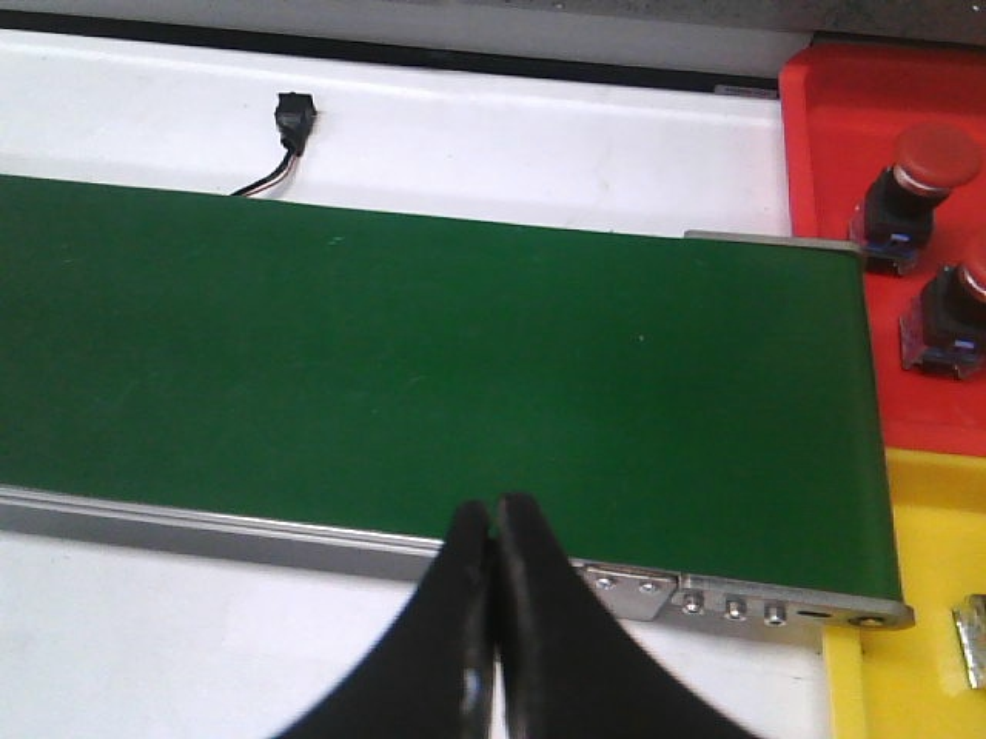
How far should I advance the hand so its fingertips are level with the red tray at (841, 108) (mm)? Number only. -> 375
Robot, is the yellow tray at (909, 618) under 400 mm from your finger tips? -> yes
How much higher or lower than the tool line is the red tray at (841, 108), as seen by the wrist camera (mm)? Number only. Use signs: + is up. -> 48
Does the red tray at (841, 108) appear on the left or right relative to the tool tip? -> right
